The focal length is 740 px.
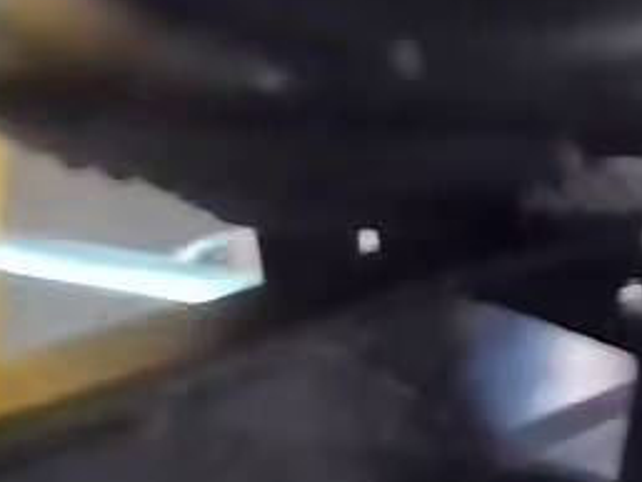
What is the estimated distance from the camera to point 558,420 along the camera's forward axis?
0.084 m

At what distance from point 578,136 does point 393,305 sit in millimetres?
35

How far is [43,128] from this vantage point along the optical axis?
68mm

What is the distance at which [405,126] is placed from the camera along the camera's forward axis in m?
0.052

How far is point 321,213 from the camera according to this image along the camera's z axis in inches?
2.56

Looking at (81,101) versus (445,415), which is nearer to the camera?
(81,101)

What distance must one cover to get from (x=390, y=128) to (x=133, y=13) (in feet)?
0.056

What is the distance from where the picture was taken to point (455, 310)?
0.267ft

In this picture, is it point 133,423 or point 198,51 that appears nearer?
point 198,51

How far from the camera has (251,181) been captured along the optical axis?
0.063m

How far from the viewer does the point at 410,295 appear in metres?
0.081

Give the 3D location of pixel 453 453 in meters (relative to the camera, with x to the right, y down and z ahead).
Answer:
(0.015, 0.025, 0.084)

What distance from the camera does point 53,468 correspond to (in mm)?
77

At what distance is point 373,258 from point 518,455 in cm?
2.9

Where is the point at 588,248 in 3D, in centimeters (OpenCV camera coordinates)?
(2.8, 0.0, 7.6)

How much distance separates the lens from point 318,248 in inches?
3.37

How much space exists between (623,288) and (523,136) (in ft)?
0.115

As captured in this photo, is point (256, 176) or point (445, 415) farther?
point (445, 415)

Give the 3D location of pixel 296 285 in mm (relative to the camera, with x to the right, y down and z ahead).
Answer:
(-3, 5, 85)
